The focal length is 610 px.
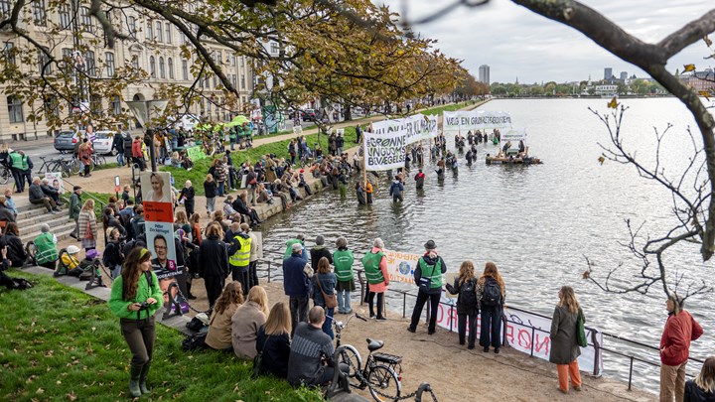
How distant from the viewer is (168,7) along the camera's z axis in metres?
10.4

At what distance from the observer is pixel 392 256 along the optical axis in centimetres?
1502

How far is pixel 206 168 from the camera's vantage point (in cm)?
3547

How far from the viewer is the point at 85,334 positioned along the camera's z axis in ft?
32.5

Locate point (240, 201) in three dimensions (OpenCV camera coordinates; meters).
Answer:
(-4.97, 0.04, 25.89)

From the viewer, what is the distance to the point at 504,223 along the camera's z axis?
27656 millimetres

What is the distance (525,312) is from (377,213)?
62.7ft

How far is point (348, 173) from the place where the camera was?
4122 centimetres

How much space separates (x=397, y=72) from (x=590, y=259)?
48.7 feet

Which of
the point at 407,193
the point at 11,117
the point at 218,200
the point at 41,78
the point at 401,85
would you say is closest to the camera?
the point at 401,85

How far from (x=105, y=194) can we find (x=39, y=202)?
462 centimetres

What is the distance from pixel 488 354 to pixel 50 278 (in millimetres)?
9373

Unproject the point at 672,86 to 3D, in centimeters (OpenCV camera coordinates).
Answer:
(166, -60, 320)

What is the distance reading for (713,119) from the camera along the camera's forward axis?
10.3 feet

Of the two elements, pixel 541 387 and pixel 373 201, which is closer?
pixel 541 387

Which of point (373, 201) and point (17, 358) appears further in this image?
point (373, 201)

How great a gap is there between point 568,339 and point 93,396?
685 centimetres

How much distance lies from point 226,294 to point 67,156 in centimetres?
3230

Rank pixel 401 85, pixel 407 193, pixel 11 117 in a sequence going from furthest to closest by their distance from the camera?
pixel 11 117 > pixel 407 193 > pixel 401 85

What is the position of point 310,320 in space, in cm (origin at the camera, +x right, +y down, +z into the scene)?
(-60, 152, 773)

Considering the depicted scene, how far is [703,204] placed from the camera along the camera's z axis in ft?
76.9

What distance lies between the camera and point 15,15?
11.0 metres
